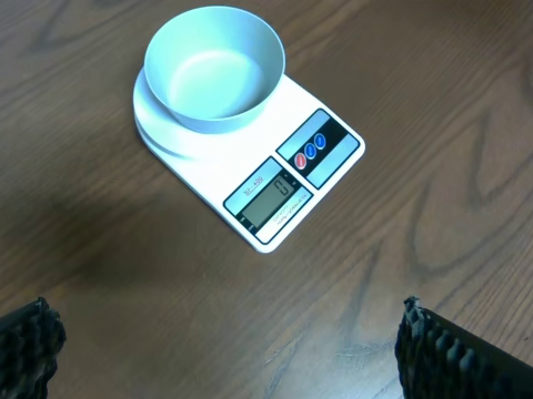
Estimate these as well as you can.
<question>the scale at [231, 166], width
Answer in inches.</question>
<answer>5.3 inches.</answer>
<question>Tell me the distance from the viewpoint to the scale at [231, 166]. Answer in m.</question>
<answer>0.339 metres.</answer>
